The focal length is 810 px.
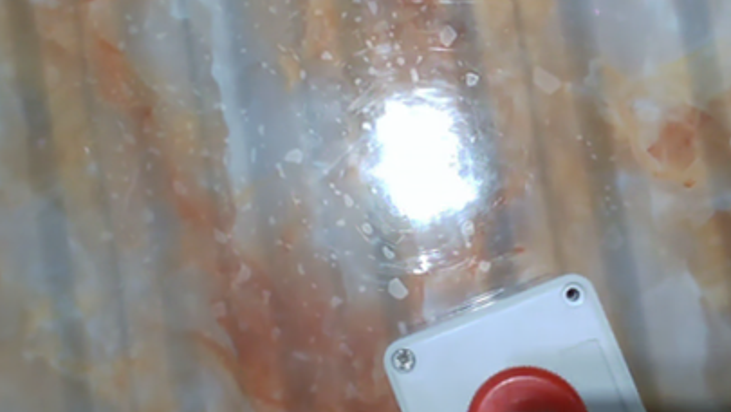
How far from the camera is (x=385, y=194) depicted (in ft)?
1.097

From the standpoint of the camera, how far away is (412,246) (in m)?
0.331

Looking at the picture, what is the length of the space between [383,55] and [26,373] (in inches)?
7.83

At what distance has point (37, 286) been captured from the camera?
1.139 feet

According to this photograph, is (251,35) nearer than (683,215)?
No

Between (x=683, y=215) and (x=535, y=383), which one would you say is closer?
(x=535, y=383)

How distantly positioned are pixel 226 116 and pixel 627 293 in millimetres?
179

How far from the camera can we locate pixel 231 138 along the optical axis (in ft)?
1.128

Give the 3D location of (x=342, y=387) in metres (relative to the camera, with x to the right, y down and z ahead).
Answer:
(-0.010, 0.074, 0.330)

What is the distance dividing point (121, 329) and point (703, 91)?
255mm

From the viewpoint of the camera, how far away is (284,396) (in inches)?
13.09

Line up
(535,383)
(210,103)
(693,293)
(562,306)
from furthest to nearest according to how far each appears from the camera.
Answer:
(210,103), (693,293), (562,306), (535,383)

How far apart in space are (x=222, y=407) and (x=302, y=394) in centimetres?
3.3

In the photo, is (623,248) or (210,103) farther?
(210,103)

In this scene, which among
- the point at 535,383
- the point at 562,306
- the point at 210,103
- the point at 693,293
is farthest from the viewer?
the point at 210,103

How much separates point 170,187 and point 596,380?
0.191 metres

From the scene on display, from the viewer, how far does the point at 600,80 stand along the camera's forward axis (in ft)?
1.074

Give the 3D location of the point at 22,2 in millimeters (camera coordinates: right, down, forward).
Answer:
(-146, -86, 359)

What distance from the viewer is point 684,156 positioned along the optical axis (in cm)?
32.1

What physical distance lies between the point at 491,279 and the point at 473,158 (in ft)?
0.163

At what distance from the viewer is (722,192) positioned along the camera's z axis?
0.318m

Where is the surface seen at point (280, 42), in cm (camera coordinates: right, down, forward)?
(-3.5, -6.8, 34.5)

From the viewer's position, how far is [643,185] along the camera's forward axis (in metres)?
0.322
